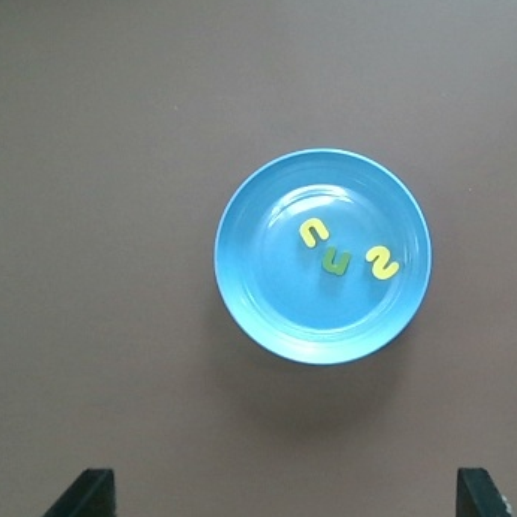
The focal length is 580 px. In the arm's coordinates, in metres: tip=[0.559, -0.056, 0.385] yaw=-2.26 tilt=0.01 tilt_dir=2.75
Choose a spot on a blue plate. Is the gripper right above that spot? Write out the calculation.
Blue plate: pixel (317, 299)
Where the gripper would land: (312, 286)
Error right in the image ~ 0.004 m
Error up in the image ~ -0.013 m
Image right, in the arm's axes = (cos(yaw), sin(yaw)) = (cos(-2.26), sin(-2.26)) = (-0.636, -0.772)
Image up, in the arm's axes = (-sin(yaw), cos(yaw)) = (0.772, -0.636)
Move = error right * image right + error up * image up = 0.004 * (-0.636, -0.772) + (-0.013) * (0.772, -0.636) = (-0.013, 0.005) m
Goal = tip + move = (0.559, -0.056) + (-0.013, 0.005) = (0.546, -0.051) m
Distance to move = sqrt((-0.013)**2 + 0.005**2) = 0.014 m
Lined up (within 0.02 m)? 0.014 < 0.02, so yes
